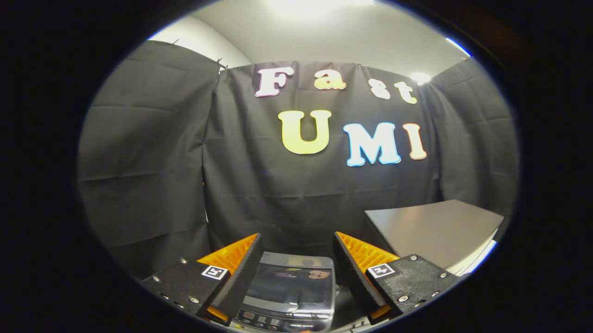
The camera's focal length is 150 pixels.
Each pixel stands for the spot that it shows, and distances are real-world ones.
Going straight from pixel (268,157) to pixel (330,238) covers 678 mm.
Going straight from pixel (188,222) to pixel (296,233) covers 628 mm.
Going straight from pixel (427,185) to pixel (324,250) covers 873 mm.
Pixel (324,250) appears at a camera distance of 843 mm.
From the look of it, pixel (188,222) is 587 mm from the camera.
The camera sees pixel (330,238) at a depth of 849 mm.
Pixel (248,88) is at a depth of 857 mm.
